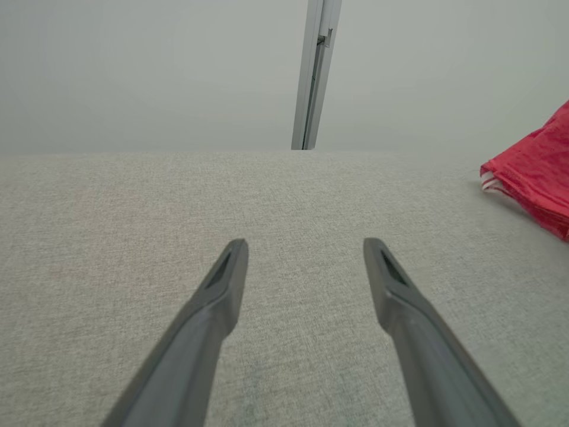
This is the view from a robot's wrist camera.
- 3D distance between point (388, 25) and point (87, 176): 25.3 inches
- distance from point (89, 23) to point (345, 86): 19.6 inches
- point (92, 58) distance from point (201, 315): 24.8 inches
- point (92, 58) observed depth: 21.1 inches
- point (345, 86) z-depth: 26.9 inches
- proximity winner point (87, 176) vs point (388, 25): Point (87, 176)
- which farther point (201, 315) vs point (89, 23): Point (89, 23)
